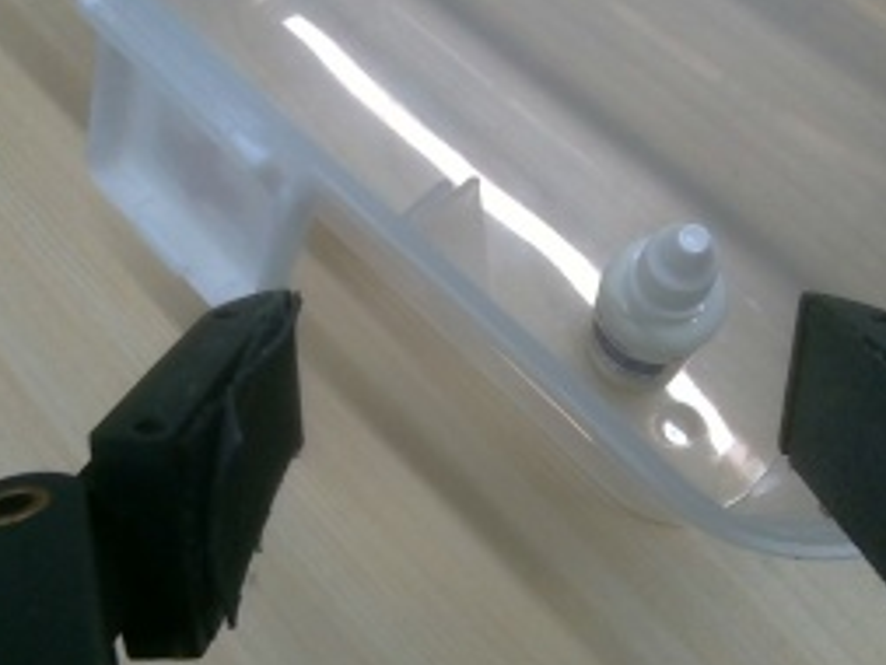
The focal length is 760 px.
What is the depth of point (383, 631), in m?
0.213
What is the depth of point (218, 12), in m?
0.281
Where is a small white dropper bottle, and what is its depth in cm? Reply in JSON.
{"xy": [660, 302], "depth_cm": 17.0}
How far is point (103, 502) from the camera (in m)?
0.067
